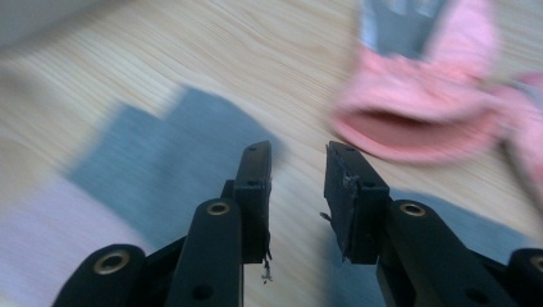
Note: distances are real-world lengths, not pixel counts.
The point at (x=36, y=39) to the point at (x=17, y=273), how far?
About 20.0 cm.

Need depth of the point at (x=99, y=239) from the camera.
About 15.5 cm.

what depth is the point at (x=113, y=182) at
About 16.0 cm.

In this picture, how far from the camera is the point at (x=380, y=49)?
About 21.0 cm.

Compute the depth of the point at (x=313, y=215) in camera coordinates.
About 17.0 cm.

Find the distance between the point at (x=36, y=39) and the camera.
About 23.9 cm.

